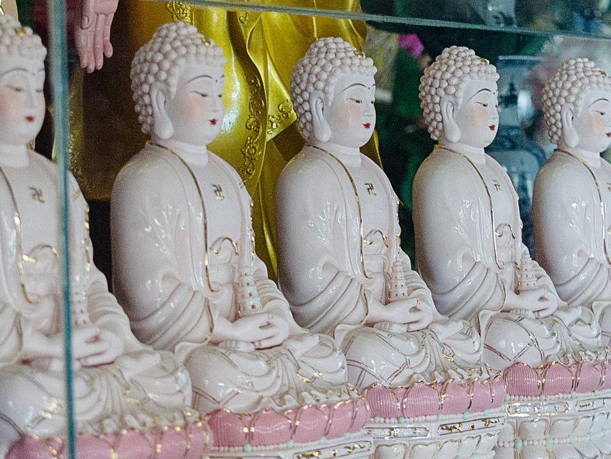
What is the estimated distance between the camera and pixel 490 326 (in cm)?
206

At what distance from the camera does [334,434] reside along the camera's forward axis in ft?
5.72

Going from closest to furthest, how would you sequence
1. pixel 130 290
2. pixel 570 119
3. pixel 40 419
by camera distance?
pixel 40 419, pixel 130 290, pixel 570 119

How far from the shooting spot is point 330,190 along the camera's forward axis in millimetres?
1978

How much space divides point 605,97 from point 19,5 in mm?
1120

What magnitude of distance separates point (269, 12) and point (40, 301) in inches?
20.2

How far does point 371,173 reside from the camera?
2.04 meters

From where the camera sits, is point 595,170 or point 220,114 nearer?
point 220,114

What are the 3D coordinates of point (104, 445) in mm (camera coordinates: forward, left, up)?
(1449, 210, -225)

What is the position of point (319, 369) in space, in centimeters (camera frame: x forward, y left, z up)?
(180, -2, -18)

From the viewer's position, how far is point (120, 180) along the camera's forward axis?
177 cm

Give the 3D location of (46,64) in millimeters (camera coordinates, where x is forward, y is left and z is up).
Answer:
(1416, 266, 170)

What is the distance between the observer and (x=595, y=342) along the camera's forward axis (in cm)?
216

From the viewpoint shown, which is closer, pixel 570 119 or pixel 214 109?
pixel 214 109

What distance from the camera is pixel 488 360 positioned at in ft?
6.71

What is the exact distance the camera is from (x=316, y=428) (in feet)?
5.63

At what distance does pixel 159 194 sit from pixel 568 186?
777 millimetres

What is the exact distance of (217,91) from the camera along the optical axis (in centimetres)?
184

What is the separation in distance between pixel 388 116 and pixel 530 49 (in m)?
0.25

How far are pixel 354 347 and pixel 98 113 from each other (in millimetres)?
482

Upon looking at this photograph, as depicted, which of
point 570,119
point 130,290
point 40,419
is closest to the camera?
point 40,419

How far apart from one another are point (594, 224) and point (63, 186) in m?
1.13

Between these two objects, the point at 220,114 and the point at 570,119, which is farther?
the point at 570,119
